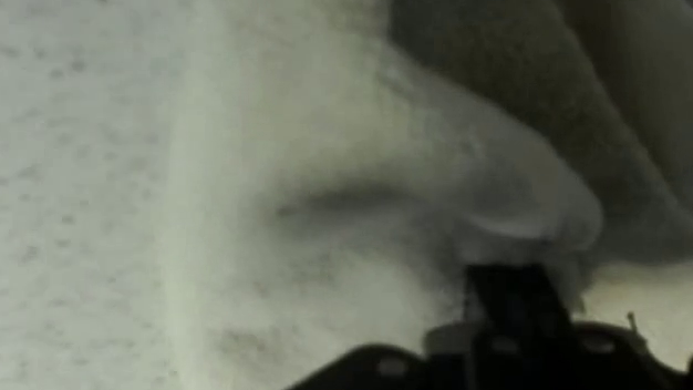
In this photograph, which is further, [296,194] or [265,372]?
[265,372]

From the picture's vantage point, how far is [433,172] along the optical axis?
136 mm

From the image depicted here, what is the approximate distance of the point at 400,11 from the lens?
0.12m

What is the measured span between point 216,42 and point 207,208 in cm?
3.3

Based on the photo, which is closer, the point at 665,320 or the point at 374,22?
the point at 374,22

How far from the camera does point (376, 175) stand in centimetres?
13.7

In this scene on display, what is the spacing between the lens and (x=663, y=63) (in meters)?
0.14

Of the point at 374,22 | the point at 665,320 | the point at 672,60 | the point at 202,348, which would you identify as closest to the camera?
the point at 374,22

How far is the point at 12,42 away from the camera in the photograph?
0.12m

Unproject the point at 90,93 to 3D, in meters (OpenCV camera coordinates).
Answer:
(-0.039, -0.015, 0.124)

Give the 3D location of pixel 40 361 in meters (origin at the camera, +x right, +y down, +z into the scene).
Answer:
(-0.063, 0.034, 0.168)

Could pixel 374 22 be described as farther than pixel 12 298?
No

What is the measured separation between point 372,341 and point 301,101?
0.06 metres

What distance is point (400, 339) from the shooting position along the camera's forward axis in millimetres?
164

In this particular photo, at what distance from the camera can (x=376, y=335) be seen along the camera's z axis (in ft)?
0.54

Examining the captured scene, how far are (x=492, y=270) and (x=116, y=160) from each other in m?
0.07

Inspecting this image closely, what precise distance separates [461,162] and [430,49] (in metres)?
0.02

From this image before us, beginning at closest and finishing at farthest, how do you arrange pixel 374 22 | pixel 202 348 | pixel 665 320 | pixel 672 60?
1. pixel 374 22
2. pixel 672 60
3. pixel 202 348
4. pixel 665 320

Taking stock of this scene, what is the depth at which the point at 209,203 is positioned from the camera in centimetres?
14.2

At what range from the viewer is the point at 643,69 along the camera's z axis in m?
0.14

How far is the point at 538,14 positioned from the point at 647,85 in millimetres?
29

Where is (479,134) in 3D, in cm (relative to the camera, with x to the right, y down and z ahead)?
(2.2, -1.0, 13.2)

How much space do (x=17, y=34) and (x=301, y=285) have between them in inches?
2.68
